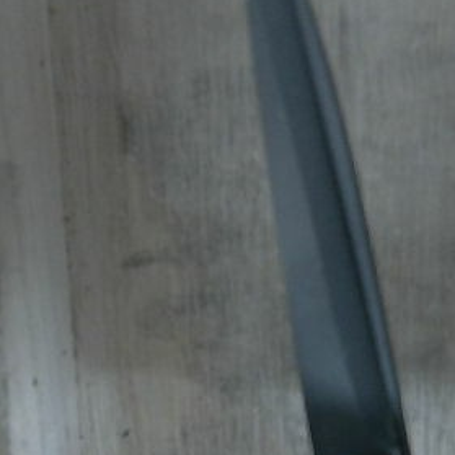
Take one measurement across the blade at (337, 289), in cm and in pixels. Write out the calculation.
Physical size ≈ 1.2 cm
Edges: (290, 298), (375, 283)
Apparent size = sqrt((375 - 290)^2 + (298 - 283)^2) = 86 px
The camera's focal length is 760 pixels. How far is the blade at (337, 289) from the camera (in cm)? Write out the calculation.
Distance = focal length * physical size / apparent size = 760 * 1.2 / 86 = 10.6 cm
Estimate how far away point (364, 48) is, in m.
0.164
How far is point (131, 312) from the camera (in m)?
0.179
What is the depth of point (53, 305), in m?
0.170
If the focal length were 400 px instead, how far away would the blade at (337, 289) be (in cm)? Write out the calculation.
Distance = focal length * physical size / apparent size = 400 * 1.2 / 86 = 5.6 cm
